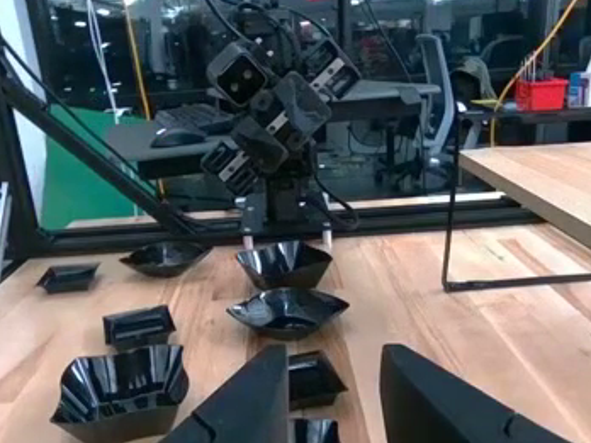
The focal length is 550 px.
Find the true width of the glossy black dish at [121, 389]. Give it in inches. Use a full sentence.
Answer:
The width across the glossy black dish at [121, 389] works out to 3.4 inches.
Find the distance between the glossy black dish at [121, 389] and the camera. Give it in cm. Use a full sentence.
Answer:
Relative to the camera, the glossy black dish at [121, 389] sits at a depth of 40.8 centimeters.
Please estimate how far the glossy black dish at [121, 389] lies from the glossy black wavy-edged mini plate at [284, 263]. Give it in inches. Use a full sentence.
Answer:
In the real scene, the glossy black dish at [121, 389] and the glossy black wavy-edged mini plate at [284, 263] are separated by 9.6 inches, point to point.
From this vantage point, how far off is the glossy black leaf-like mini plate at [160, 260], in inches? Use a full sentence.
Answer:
The glossy black leaf-like mini plate at [160, 260] has a depth from the camera of 26.6 inches.
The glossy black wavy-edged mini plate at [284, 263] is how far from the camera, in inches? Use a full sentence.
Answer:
Looking through the camera, the glossy black wavy-edged mini plate at [284, 263] is about 23.6 inches away.
